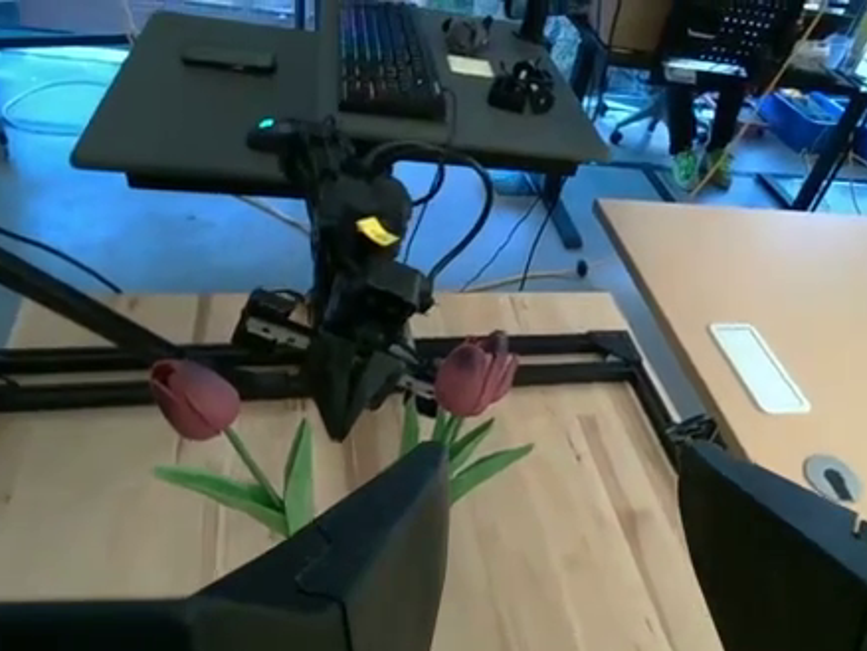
Query: With the gripper opened to 4 inches, will the dark red flower seen at (198, 402) fit between the fingers?
Result: yes
Query: Depth reading at the dark red flower seen at (198, 402)? Don't use digits.
Result: thirteen inches
